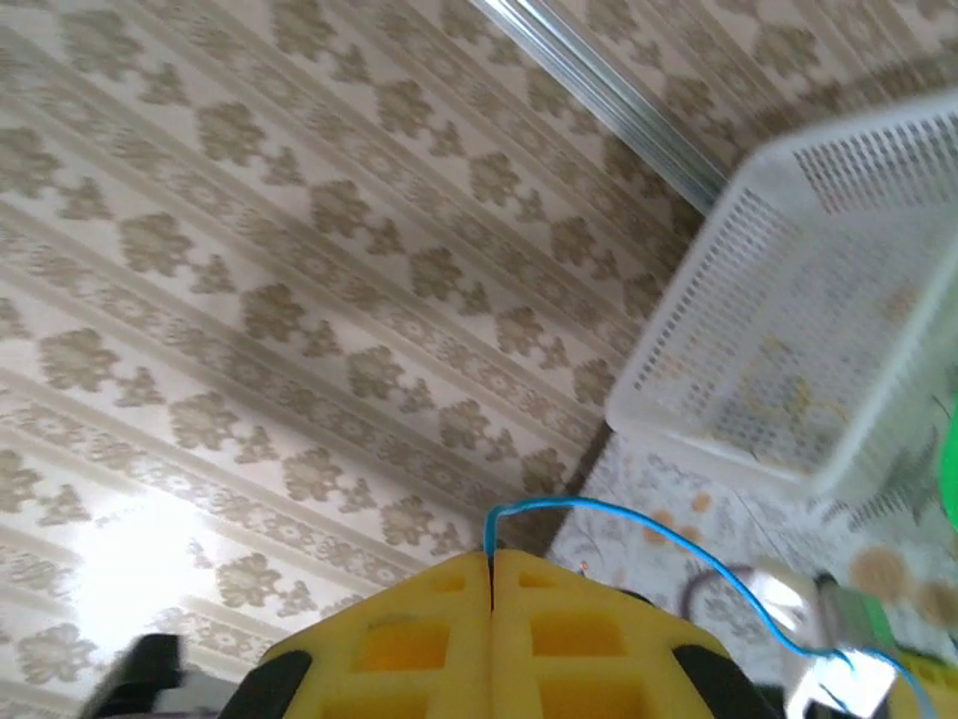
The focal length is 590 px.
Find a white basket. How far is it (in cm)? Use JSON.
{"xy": [800, 336], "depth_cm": 57.4}
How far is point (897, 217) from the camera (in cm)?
54.6
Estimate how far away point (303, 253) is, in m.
0.659
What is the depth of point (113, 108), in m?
0.578
